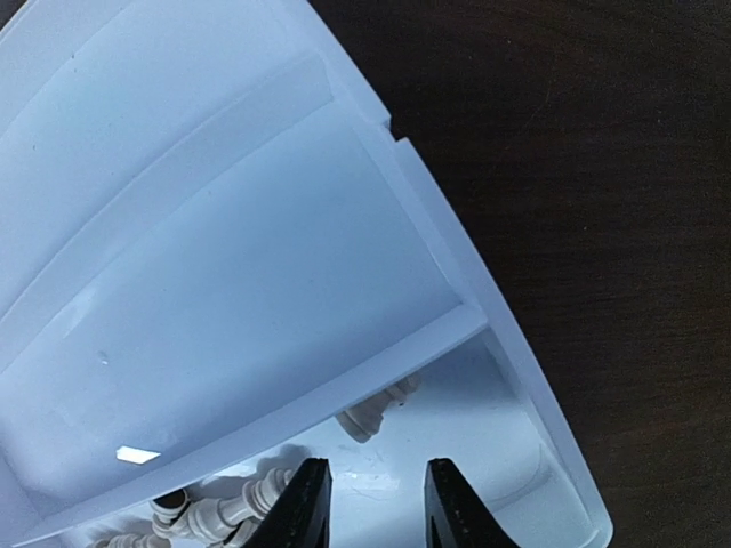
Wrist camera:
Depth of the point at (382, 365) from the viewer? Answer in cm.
11.7 centimetres
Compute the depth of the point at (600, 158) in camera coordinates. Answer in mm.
120 millimetres
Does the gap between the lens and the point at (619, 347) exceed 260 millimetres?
no
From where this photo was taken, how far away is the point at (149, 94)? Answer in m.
0.120 metres
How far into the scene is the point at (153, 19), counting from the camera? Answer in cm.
11.8 centimetres
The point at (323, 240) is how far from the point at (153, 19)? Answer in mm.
119 millimetres
